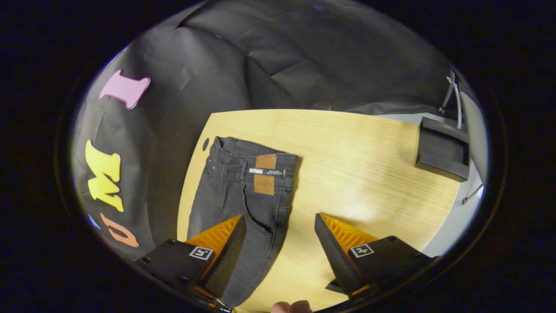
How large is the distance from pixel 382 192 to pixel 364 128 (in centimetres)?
9.0

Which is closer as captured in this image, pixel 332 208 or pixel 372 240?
pixel 372 240

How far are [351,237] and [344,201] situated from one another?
61mm

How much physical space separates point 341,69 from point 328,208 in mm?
782

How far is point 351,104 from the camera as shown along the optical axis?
0.799m

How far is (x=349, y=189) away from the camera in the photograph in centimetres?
14.2

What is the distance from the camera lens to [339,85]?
0.666 m

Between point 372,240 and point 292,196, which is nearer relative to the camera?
point 372,240

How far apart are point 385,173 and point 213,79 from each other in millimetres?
713

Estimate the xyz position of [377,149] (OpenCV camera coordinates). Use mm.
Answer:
(114, -14, 133)

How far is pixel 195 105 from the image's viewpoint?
1.617 feet

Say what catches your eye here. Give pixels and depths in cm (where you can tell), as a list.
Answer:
- jeans [230, 204]: 24.2 cm
- waist [256, 167]: 21.3 cm
- black box [441, 150]

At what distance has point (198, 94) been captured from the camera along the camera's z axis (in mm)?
480

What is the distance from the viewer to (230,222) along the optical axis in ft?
0.393

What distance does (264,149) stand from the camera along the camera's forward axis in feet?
0.735

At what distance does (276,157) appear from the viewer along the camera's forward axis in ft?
0.628

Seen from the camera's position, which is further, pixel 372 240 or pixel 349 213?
pixel 349 213

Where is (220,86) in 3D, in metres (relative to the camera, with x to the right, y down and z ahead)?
(-0.276, -0.394, 0.526)
